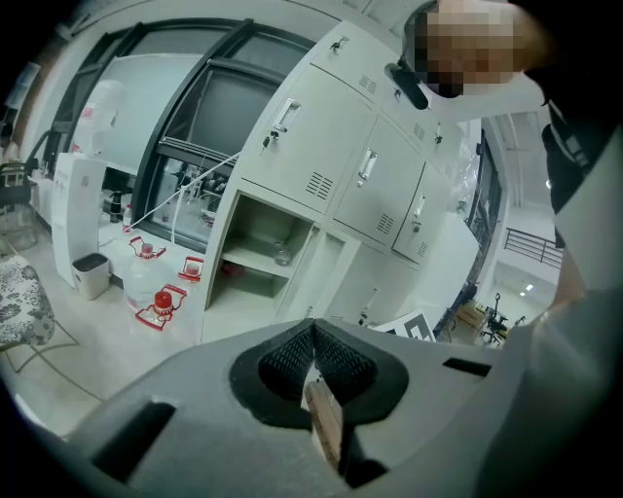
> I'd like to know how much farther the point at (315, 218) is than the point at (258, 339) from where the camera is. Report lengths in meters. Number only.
0.370
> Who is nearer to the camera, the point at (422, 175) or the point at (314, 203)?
point at (314, 203)
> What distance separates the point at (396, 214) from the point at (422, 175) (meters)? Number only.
0.239
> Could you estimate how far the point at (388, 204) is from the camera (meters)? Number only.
0.504
